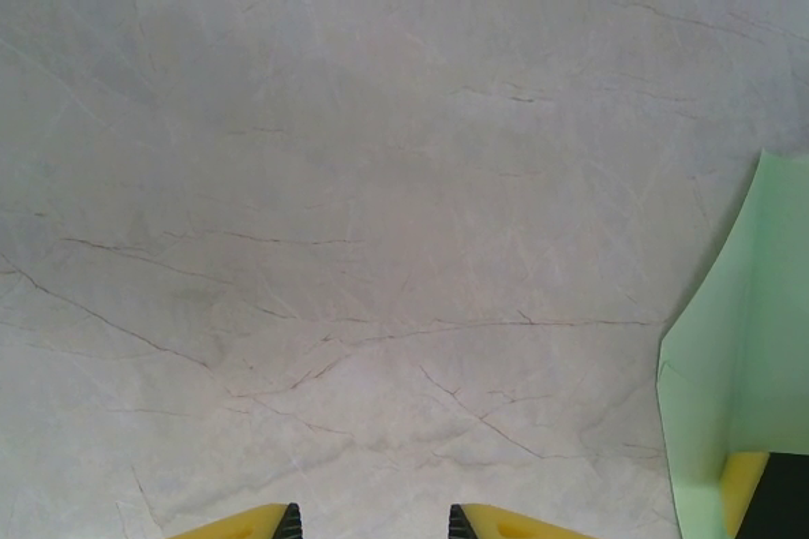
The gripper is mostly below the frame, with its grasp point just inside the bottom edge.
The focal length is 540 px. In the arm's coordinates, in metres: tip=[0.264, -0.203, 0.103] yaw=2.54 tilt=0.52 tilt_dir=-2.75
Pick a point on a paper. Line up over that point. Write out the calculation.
Paper: pixel (737, 355)
Going straight down, the gripper lands at: (292, 431)
Error right in the picture ~ 0.187 m
Error up in the picture ~ 0.021 m
Picture right, in the arm's axes = (cos(yaw), sin(yaw)) = (cos(2.54), sin(2.54)) = (-0.824, 0.566)
Picture up, in the arm's axes = (-sin(yaw), cos(yaw)) = (-0.566, -0.824)
Move = error right * picture right + error up * picture up = 0.187 * (-0.824, 0.566) + 0.021 * (-0.566, -0.824) = (-0.166, 0.089) m
Target = tip + move = (0.264, -0.203) + (-0.166, 0.089) = (0.098, -0.114) m
Distance to move = sqrt((-0.166)**2 + 0.089**2) = 0.188 m
Lined up before moving (within 0.02 m)? 0.188 >= 0.02, so no
